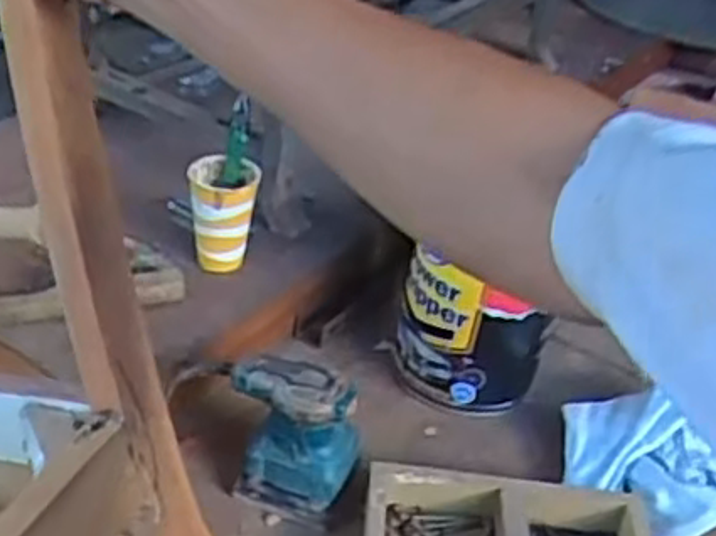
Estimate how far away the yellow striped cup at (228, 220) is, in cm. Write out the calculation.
Opposite edges: (225, 155), (202, 269)
Physical size ~ 13.2 cm
Size in pixels = sqrt((225 - 202)**2 + (269 - 155)**2) = 116 px
Focal length ~ 1010 px
Depth = focal length * physical size / size in pixels = 1010 * 13.2 / 116 = 114.9 cm
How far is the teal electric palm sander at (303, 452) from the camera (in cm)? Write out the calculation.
Opposite edges: (294, 359), (296, 521)
Physical size ~ 15.4 cm
Size in pixels = sqrt((296 - 294)**2 + (521 - 359)**2) = 162 px
Depth = focal length * physical size / size in pixels = 1010 * 15.4 / 162 = 96.0 cm
